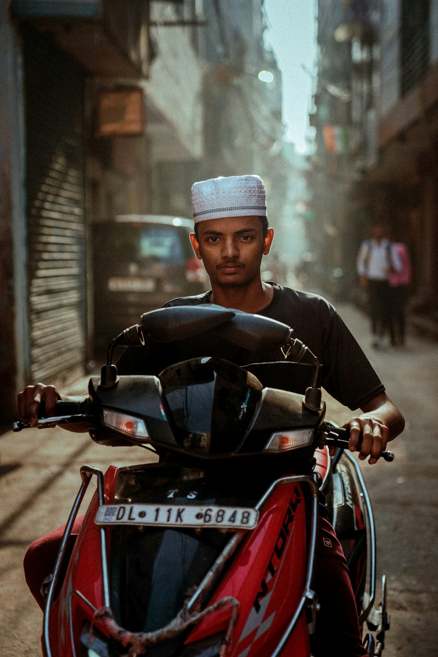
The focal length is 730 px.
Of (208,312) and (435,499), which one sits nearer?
(208,312)

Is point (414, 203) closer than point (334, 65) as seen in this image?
Yes

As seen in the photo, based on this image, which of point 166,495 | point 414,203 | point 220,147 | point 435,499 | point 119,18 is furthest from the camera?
point 220,147

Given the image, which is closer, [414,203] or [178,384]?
[178,384]

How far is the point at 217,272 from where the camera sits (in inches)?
90.5

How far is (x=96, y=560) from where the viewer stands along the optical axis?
149 cm

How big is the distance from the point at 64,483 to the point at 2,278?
2.52 metres

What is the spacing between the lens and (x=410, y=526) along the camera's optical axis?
4176 millimetres

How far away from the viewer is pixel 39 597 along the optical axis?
6.45ft

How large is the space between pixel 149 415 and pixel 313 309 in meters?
0.90

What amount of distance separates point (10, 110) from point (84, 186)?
3.15 m

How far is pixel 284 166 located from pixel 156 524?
6866cm

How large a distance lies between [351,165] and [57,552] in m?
28.4

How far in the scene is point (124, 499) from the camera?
156cm

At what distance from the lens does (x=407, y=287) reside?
1944 cm

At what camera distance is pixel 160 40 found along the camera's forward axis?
14555 mm

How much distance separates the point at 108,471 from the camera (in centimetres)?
172

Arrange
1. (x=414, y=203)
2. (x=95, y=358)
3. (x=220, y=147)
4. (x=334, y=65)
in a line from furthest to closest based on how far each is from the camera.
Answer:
(x=334, y=65) > (x=220, y=147) > (x=414, y=203) > (x=95, y=358)

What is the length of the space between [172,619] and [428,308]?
50.8 feet

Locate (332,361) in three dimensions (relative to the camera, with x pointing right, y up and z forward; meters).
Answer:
(0.36, -0.10, 2.29)

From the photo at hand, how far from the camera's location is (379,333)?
38.7 ft

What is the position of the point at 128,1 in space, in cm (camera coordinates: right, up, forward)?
(-114, 410, 916)

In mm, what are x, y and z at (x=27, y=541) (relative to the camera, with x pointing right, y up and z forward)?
(-1033, -1147, 3938)
